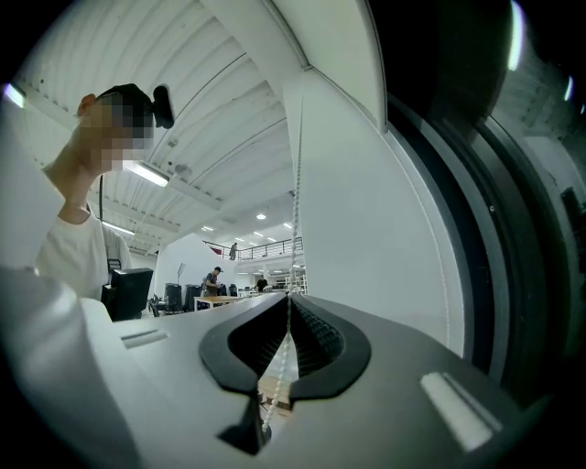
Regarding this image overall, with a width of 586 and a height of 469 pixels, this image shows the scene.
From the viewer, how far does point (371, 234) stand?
19.9 cm

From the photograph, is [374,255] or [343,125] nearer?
[374,255]

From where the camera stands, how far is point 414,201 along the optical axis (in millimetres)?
176

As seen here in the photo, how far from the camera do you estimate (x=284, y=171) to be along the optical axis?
1.821 meters

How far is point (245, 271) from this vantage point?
4029 millimetres

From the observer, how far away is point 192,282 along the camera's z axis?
3551 mm

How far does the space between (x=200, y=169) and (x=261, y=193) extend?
91.1 centimetres

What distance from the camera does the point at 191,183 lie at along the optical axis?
1753 mm

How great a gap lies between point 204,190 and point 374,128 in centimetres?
238.2

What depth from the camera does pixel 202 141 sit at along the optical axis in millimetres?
1211

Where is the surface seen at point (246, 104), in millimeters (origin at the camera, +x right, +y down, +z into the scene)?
(-411, -1118, 962)

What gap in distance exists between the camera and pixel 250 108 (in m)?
1.001

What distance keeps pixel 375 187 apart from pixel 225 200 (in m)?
2.390

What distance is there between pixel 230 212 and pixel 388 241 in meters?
2.402

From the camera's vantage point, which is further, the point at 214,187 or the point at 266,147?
the point at 214,187

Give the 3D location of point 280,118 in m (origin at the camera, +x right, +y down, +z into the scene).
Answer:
(-0.114, -1.075, 1.135)

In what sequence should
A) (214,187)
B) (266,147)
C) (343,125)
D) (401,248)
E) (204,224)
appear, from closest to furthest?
(401,248), (343,125), (266,147), (214,187), (204,224)

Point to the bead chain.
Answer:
[295, 201]
